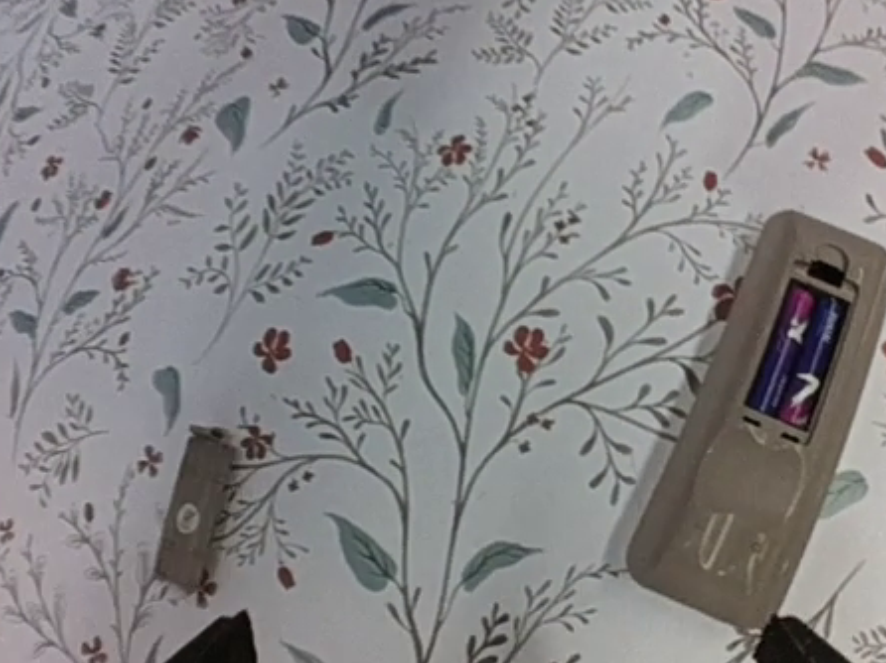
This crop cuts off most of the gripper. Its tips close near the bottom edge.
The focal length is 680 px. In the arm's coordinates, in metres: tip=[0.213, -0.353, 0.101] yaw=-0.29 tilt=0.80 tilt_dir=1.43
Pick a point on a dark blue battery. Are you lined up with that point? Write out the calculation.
Dark blue battery: pixel (799, 300)
Where the gripper would land, going straight down: (562, 606)
Offset right in the picture ≈ 0.079 m
Offset up in the picture ≈ 0.089 m
Picture right, in the arm's axes = (cos(yaw), sin(yaw)) = (cos(-0.29), sin(-0.29)) = (0.958, -0.286)
Picture up, in the arm's axes = (-sin(yaw), cos(yaw)) = (0.286, 0.958)
Move = offset right × picture right + offset up × picture up = 0.079 × (0.958, -0.286) + 0.089 × (0.286, 0.958) = (0.101, 0.063) m
New position = tip + move = (0.213, -0.353) + (0.101, 0.063) = (0.314, -0.290) m
Distance to move = √(0.101² + 0.063²) = 0.119 m
Lined up (within 0.02 m)? 0.119 ≥ 0.02, so no
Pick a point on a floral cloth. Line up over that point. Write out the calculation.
Floral cloth: pixel (372, 161)
Where the gripper would land, going straight down: (562, 606)
Offset right in the picture ≈ -0.072 m
Offset up in the picture ≈ 0.169 m
Picture right, in the arm's axes = (cos(yaw), sin(yaw)) = (cos(-0.29), sin(-0.29)) = (0.958, -0.286)
Picture up, in the arm's axes = (-sin(yaw), cos(yaw)) = (0.286, 0.958)
Move = offset right × picture right + offset up × picture up = -0.072 × (0.958, -0.286) + 0.169 × (0.286, 0.958) = (-0.021, 0.182) m
New position = tip + move = (0.213, -0.353) + (-0.021, 0.182) = (0.192, -0.171) m
Distance to move = √((-0.021)² + 0.182²) = 0.183 m
Already lined up (within 0.02 m)? 0.183 ≥ 0.02, so no
